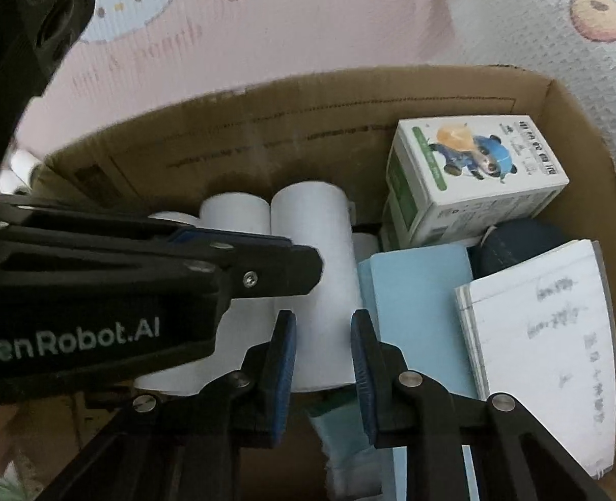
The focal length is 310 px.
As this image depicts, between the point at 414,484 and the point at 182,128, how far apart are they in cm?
17.6

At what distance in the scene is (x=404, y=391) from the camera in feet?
0.245

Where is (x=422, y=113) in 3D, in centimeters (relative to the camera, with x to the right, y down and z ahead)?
(6.3, -7.5, 15.3)

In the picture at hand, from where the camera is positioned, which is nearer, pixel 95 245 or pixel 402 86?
pixel 95 245

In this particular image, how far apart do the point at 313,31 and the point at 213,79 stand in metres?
0.188

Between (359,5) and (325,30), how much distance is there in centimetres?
5.3

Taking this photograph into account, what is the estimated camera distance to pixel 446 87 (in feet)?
0.459

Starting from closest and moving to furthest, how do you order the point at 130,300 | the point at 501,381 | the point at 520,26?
1. the point at 130,300
2. the point at 501,381
3. the point at 520,26

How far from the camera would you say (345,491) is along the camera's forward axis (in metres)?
0.181

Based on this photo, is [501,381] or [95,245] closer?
[95,245]

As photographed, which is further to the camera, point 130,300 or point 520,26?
point 520,26

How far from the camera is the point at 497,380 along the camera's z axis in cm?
11.2

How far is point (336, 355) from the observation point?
0.455ft

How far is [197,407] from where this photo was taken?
0.069m

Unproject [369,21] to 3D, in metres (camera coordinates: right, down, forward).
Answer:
(0.061, -0.229, 0.248)

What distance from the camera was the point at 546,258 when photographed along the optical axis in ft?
0.386

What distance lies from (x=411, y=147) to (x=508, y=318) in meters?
0.093

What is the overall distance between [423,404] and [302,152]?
0.147m

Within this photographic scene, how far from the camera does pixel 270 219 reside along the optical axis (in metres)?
0.177

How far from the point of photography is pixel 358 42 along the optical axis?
0.890 ft

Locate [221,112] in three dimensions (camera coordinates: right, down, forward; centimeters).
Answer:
(-4.5, -7.0, 14.6)

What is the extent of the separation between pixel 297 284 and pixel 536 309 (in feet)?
0.363

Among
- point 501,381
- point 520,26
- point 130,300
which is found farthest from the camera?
point 520,26
